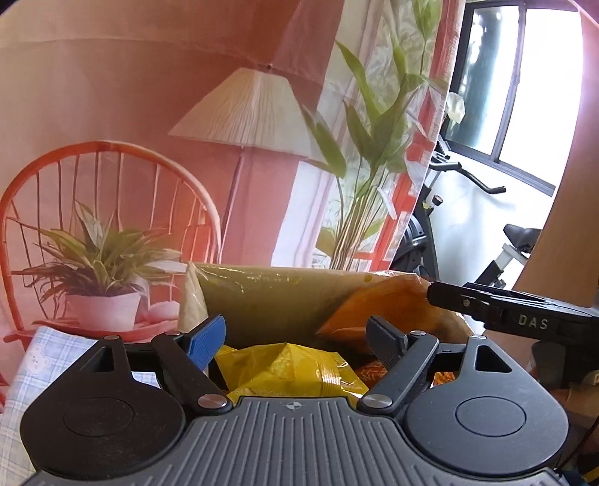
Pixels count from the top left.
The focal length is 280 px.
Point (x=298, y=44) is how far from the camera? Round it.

approximately 34cm

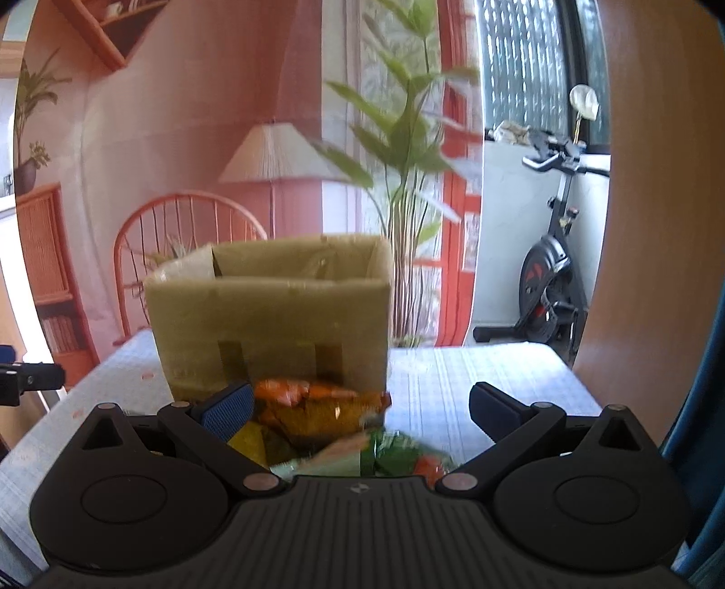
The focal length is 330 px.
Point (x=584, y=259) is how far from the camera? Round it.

approximately 123cm

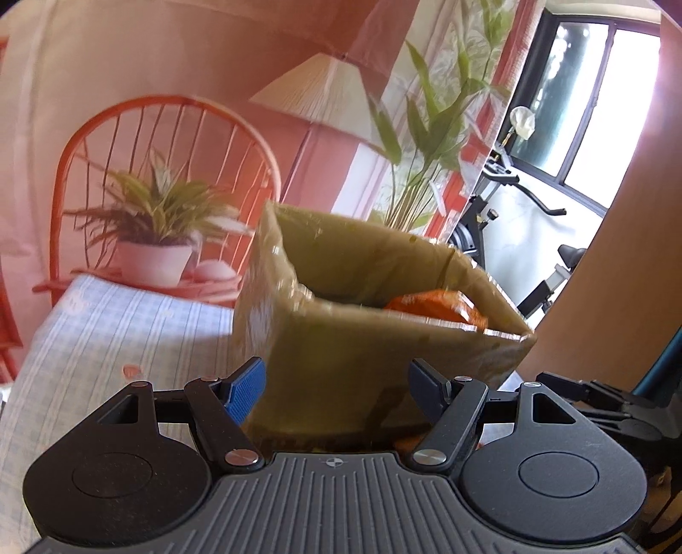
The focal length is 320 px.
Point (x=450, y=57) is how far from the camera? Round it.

approximately 49cm

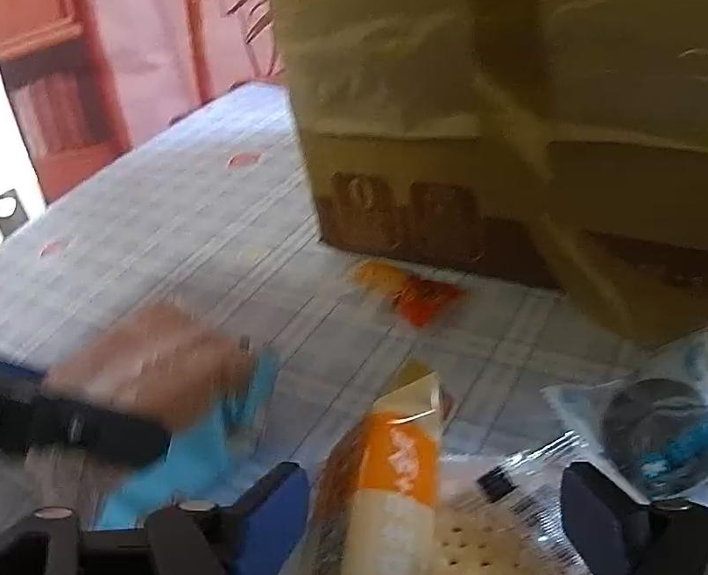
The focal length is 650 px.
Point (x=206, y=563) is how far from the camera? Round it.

approximately 8cm

